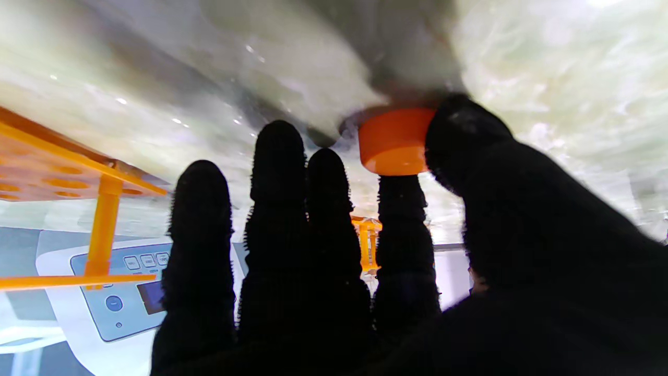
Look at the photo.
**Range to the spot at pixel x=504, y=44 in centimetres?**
Approx. 6.6 centimeters

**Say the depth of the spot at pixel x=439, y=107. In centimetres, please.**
Approx. 9.2 centimeters

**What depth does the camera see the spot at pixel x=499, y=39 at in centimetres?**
Approx. 6.5 centimeters

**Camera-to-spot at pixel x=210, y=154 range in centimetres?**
Approx. 12.7 centimeters

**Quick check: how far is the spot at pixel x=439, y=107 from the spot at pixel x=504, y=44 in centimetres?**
Approx. 2.7 centimeters

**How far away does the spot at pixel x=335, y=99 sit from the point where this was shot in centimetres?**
Approx. 8.7 centimeters

